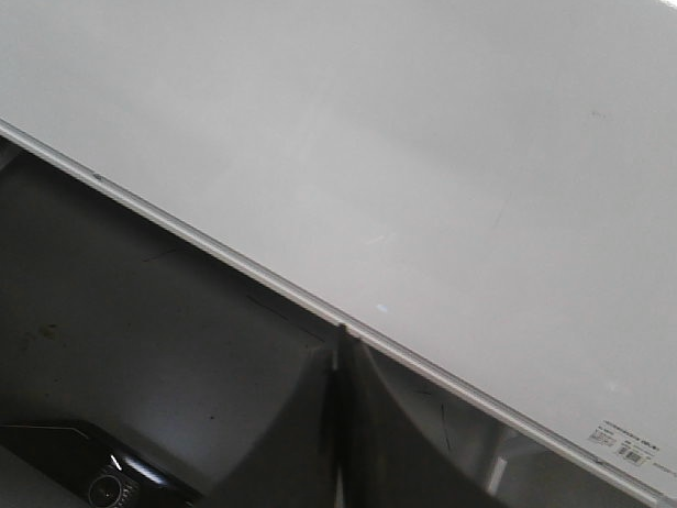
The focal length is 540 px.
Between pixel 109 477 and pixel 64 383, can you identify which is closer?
pixel 109 477

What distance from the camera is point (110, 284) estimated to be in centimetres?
119.8

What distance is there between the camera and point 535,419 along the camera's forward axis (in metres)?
0.466

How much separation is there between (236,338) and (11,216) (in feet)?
1.943

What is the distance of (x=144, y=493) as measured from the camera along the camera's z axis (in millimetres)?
892

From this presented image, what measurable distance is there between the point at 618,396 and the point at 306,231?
27.9 centimetres

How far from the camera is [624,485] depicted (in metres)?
0.459

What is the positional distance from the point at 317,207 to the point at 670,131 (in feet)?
0.827

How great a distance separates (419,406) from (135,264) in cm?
69.8

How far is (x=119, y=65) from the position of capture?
0.457m

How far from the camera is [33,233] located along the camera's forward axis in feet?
4.015

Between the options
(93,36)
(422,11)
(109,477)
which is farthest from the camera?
(109,477)

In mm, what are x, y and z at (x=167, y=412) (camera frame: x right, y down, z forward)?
(-343, 318, 1097)

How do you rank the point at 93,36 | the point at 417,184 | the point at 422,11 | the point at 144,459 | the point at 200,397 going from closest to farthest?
the point at 422,11 < the point at 417,184 < the point at 93,36 < the point at 144,459 < the point at 200,397

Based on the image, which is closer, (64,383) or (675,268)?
(675,268)

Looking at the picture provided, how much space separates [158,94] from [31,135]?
16.8 cm

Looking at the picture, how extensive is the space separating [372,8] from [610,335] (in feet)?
0.961

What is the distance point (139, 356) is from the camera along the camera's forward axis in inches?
44.83

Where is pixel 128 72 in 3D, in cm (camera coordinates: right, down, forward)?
(-17.9, -15.5, 45.7)

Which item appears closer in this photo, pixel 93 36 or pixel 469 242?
pixel 469 242

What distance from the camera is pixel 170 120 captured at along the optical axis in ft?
1.520

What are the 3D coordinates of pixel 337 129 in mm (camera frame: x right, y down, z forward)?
(0, -96, 414)

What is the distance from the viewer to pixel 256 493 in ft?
0.214
